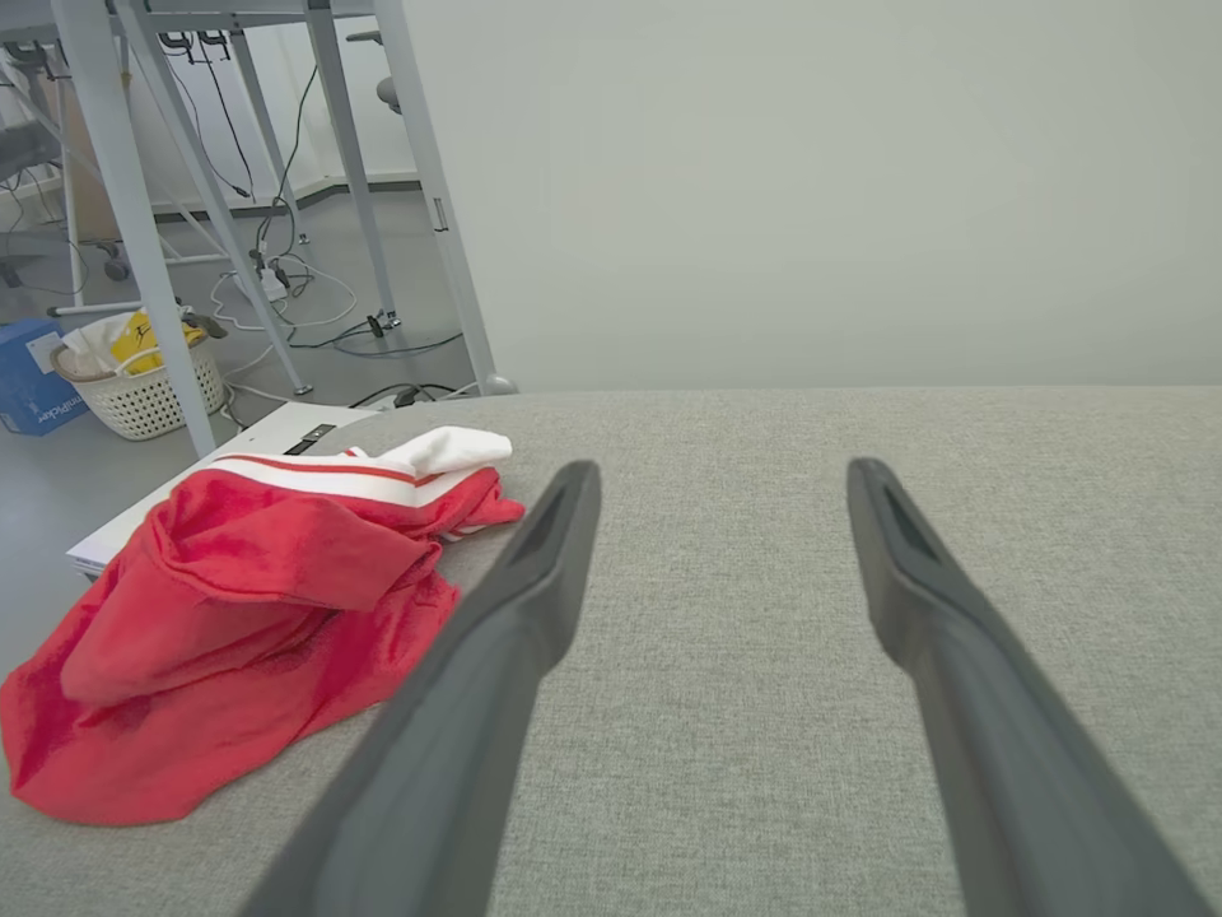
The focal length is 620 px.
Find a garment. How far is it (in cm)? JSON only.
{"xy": [239, 624], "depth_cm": 22.0}
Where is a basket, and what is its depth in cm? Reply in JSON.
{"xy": [139, 387], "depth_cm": 112.9}
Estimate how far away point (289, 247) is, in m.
2.197
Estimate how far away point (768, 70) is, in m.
0.544
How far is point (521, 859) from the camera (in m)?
0.208
